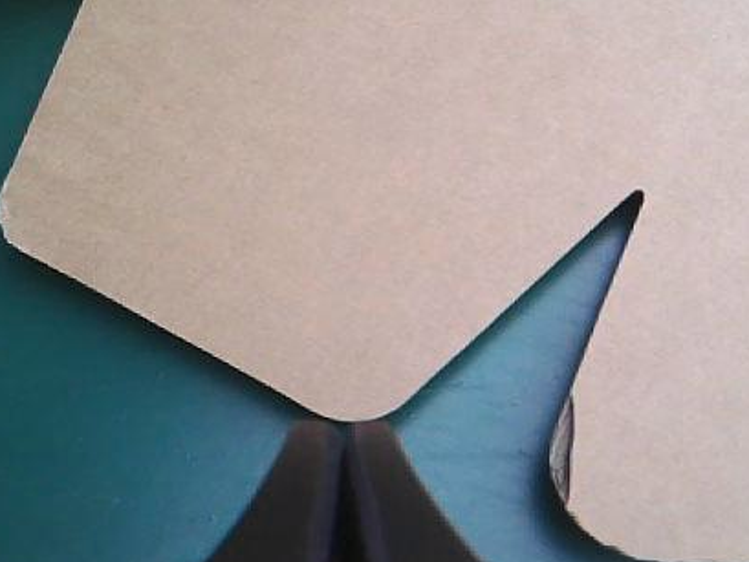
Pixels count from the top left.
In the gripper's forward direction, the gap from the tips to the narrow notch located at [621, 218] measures 133 mm.
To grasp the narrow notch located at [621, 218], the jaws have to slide right.
